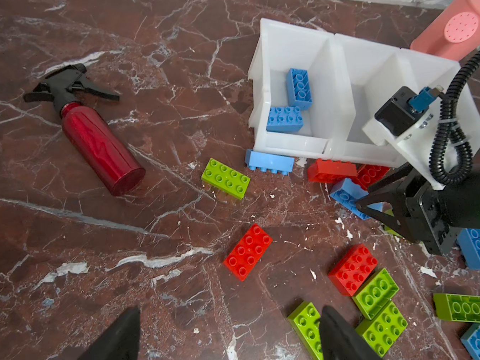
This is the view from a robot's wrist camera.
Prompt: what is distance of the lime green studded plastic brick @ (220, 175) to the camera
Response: 332 millimeters

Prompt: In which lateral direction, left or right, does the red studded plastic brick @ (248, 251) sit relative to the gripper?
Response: right

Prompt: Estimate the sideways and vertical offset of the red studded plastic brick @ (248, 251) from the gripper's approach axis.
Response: right: 26 millimeters; down: 117 millimeters

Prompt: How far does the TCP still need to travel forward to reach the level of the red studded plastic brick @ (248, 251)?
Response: 172 millimeters

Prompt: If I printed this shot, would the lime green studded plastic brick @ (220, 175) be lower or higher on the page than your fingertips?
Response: higher

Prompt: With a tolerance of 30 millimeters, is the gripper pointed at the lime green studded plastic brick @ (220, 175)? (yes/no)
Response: no

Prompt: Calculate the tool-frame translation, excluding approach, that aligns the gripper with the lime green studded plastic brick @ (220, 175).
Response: left: 9 millimeters; down: 51 millimeters

